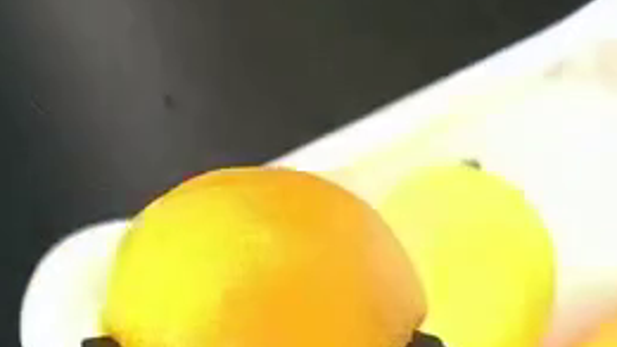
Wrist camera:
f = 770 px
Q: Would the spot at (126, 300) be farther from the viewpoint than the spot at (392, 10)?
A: no
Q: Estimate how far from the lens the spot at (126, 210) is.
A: about 24.4 cm
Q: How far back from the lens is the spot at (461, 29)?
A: about 26.4 cm
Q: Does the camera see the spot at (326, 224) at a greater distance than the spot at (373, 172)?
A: no
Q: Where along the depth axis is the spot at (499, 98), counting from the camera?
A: about 25.9 cm
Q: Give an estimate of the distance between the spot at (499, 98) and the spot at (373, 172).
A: about 4.7 cm
